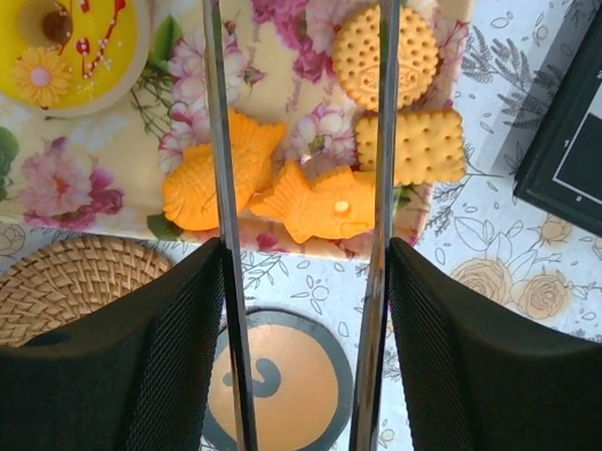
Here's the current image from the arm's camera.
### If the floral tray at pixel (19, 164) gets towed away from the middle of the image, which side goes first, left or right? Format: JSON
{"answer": "left"}

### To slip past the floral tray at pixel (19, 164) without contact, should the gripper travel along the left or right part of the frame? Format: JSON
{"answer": "right"}

